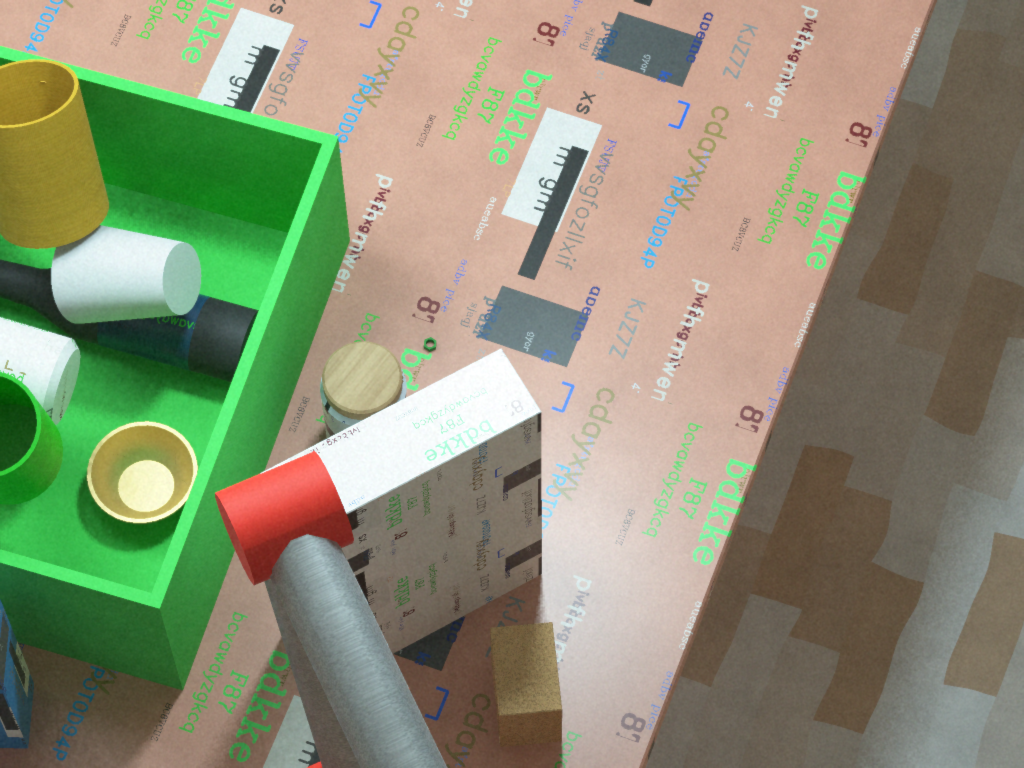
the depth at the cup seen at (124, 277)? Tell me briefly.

Along the camera's viewing axis, the cup seen at (124, 277) is 2.5m out.

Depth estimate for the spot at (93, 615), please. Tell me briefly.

The z-distance from the camera to the spot at (93, 615) is 2.4m.

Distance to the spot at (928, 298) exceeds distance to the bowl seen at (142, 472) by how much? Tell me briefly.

The depth of the spot at (928, 298) exceeds that of the bowl seen at (142, 472) by 0.8m.

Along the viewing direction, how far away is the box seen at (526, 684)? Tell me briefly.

Along the camera's viewing axis, the box seen at (526, 684) is 2.5m out.

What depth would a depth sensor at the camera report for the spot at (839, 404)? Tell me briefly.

The estimated depth of the spot at (839, 404) from the camera is 3.3m.

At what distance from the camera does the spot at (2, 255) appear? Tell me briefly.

In camera coordinates, the spot at (2, 255) has a depth of 2.7m.

